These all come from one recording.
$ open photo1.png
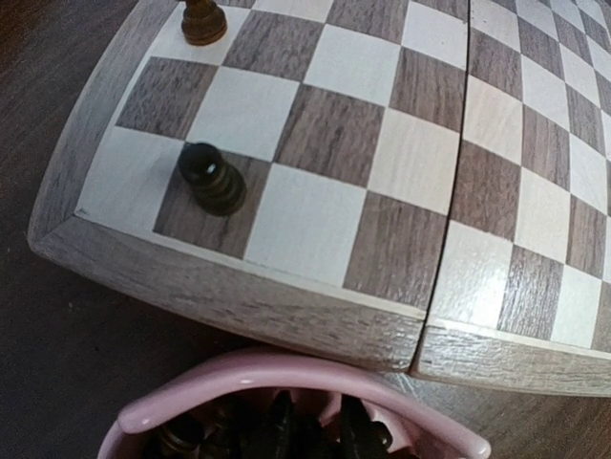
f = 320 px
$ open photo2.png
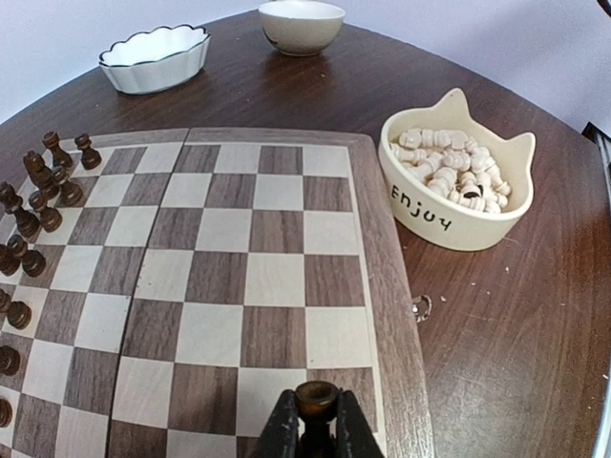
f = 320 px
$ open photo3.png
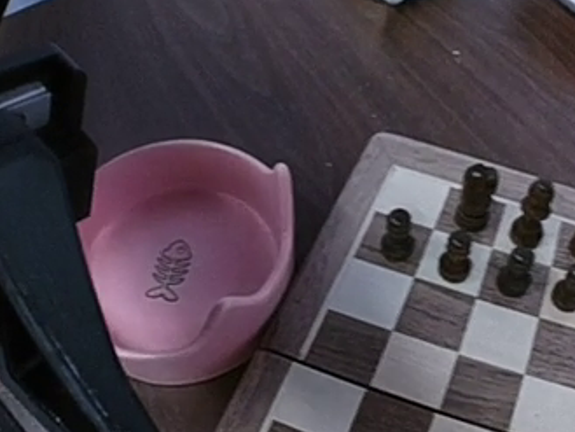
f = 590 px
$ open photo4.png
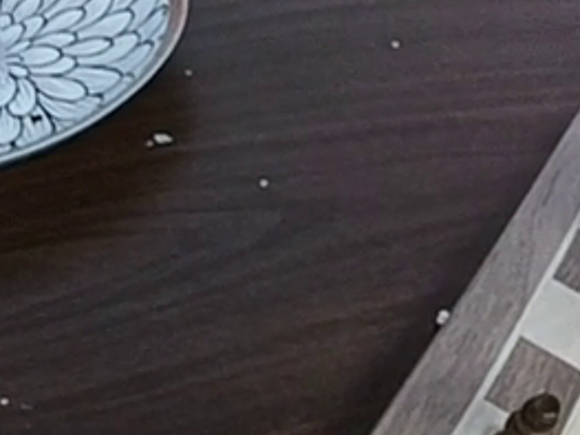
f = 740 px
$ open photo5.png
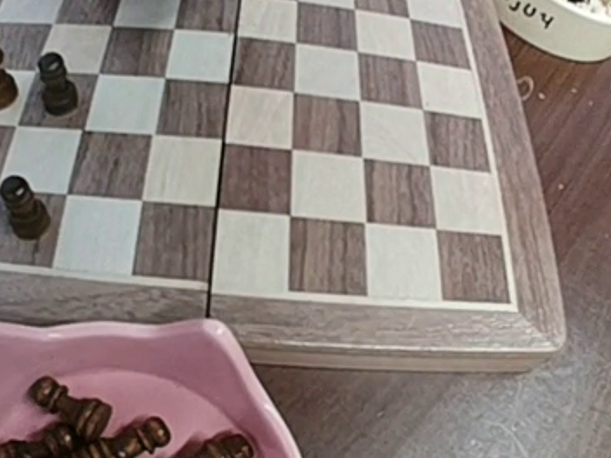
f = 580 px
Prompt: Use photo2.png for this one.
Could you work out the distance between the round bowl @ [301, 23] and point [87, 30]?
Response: 13.4 in

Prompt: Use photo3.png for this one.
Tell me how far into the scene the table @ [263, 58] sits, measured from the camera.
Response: 16.6 in

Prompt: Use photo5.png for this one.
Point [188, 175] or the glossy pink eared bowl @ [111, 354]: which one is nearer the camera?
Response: The glossy pink eared bowl @ [111, 354]

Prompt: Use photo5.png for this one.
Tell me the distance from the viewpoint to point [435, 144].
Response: 9.9 in

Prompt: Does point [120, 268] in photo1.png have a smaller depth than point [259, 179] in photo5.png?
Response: Yes

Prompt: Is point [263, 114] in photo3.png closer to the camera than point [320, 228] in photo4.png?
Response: No

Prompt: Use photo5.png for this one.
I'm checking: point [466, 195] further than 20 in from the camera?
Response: No

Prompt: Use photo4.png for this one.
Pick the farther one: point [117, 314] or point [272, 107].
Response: Point [272, 107]

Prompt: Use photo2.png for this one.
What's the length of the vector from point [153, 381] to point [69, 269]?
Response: 3.5 in

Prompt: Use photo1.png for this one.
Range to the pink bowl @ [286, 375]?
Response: 2.9 in

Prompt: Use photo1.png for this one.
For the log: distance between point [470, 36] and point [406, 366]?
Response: 5.2 in

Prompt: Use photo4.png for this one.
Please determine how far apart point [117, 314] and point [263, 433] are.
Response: 3.0 in

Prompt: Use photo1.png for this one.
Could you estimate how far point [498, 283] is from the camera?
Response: 3.8 in

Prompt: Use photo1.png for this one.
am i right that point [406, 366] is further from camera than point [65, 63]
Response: No

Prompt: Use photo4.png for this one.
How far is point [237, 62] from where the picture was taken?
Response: 14.9 in

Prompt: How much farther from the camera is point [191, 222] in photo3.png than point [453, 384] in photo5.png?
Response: 3.7 in

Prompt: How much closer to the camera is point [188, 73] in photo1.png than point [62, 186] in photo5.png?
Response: 4.5 in

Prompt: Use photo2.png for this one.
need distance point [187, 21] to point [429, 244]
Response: 23.0 in

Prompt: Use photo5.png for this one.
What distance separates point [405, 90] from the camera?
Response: 10.3 in

